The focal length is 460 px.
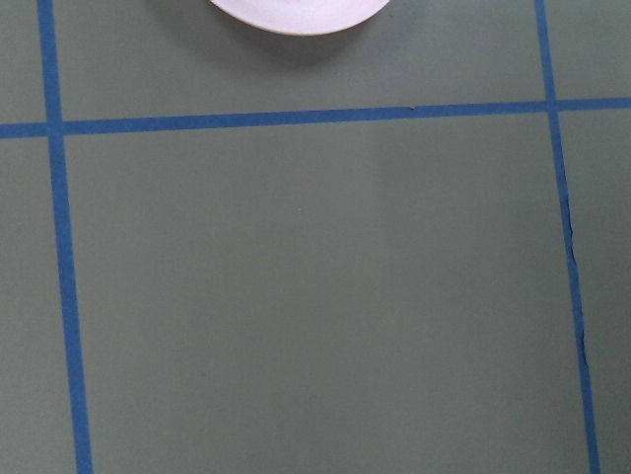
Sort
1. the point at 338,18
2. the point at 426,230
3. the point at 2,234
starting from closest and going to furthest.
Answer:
the point at 2,234
the point at 338,18
the point at 426,230

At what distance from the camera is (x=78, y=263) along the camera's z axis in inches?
12.51

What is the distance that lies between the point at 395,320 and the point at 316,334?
0.07 metres

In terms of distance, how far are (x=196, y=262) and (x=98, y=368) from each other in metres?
0.10

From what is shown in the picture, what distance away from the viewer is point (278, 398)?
0.34 meters

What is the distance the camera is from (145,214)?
328 mm

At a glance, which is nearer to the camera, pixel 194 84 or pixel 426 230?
pixel 194 84

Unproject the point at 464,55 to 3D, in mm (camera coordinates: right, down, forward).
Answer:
(126, -155, 387)

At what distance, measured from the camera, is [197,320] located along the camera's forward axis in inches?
13.10

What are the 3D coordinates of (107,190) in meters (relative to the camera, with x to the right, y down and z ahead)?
(-0.147, -0.035, 0.324)

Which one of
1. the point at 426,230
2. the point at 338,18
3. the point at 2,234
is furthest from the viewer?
the point at 426,230

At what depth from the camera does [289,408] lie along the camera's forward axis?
1.129 feet

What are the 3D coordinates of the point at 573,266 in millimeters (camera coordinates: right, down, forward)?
(226, 24, 400)

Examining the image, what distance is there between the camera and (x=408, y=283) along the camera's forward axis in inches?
14.49

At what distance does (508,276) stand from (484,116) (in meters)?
0.14

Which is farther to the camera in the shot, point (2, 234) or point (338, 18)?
point (338, 18)

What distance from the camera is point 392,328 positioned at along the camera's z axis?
1.193 feet

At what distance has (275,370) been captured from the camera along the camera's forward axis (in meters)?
0.34

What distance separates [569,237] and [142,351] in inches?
14.28

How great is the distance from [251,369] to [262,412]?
0.107 feet

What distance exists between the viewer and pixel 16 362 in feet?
1.01

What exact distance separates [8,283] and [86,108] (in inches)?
5.18
